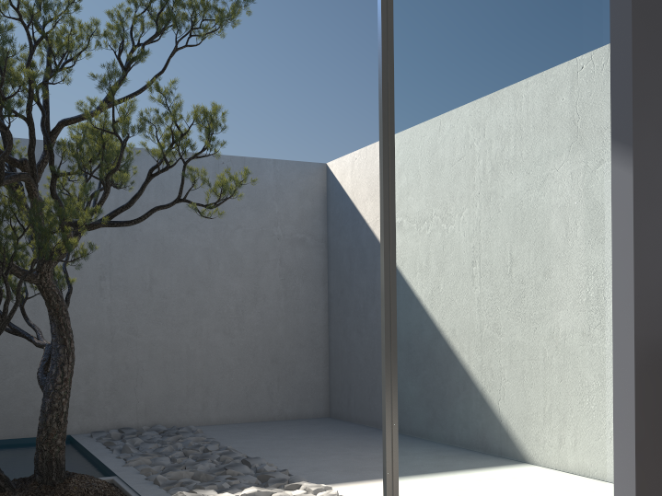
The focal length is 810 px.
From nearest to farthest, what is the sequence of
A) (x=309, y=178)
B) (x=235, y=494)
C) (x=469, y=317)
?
1. (x=469, y=317)
2. (x=235, y=494)
3. (x=309, y=178)

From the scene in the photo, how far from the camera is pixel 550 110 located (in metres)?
2.77

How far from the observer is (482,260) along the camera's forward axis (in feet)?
8.55

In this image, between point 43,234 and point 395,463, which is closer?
point 395,463

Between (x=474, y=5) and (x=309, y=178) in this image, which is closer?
(x=474, y=5)

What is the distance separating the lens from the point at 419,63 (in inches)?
101

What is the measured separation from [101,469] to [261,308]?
9.52 feet

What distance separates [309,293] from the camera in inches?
344

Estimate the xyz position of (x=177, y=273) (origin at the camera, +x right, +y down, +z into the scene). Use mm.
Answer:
(-1530, 261, 8142)

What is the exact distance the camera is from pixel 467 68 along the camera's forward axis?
2638 millimetres

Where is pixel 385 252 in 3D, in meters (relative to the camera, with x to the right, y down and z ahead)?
(0.16, 0.01, 2.44)

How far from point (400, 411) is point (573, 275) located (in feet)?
2.63

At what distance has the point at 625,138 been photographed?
9.17 feet

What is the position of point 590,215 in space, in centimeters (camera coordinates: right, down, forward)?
(89, -11, 281)

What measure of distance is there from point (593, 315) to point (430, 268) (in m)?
0.68

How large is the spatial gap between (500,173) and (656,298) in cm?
70

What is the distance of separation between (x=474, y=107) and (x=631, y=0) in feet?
2.26

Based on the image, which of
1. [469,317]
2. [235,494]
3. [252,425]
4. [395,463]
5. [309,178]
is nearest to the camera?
[395,463]

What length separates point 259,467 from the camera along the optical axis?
218 inches

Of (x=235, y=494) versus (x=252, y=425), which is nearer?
(x=235, y=494)

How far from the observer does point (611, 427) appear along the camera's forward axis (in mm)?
2787

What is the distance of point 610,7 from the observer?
9.50ft

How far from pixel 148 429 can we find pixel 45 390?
304 cm
